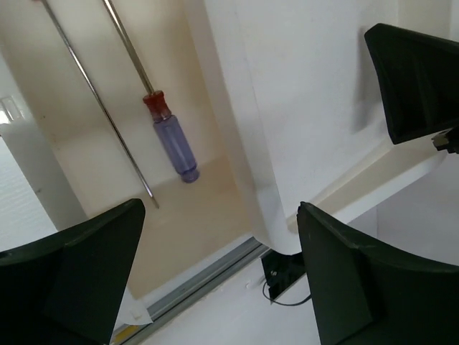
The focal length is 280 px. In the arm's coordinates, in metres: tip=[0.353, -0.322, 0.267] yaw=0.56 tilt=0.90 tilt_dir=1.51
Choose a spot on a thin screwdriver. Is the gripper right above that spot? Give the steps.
Thin screwdriver: pixel (54, 21)
Where the gripper would land: (208, 202)
Error right in the image ~ -0.059 m
Error up in the image ~ 0.104 m
Image right, in the arm's axes = (cos(yaw), sin(yaw)) = (cos(0.56), sin(0.56)) = (0.847, 0.531)
Image up, in the arm's axes = (-sin(yaw), cos(yaw)) = (-0.531, 0.847)
Move = error right * image right + error up * image up = -0.059 * (0.847, 0.531) + 0.104 * (-0.531, 0.847) = (-0.105, 0.057) m
Target = tip + move = (0.353, -0.322) + (-0.105, 0.057) = (0.248, -0.265) m
Distance to move = sqrt((-0.105)**2 + 0.057**2) = 0.119 m
Lined up (within 0.02 m)? 0.119 >= 0.02, so no
